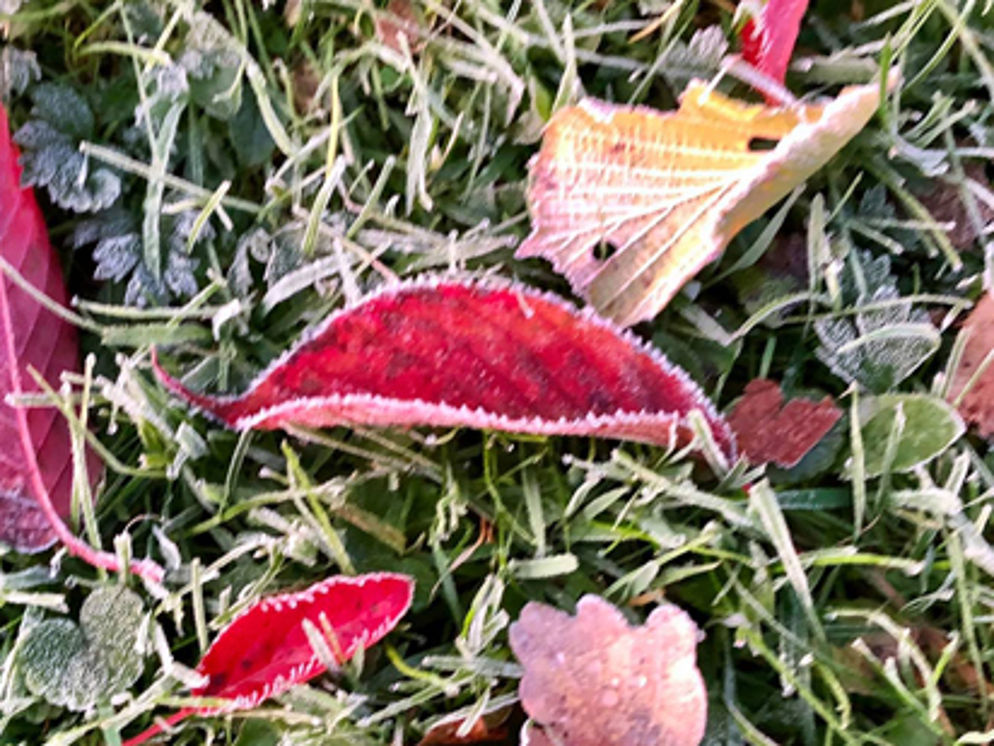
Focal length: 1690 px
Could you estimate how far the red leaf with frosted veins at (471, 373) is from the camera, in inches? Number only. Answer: 10.2
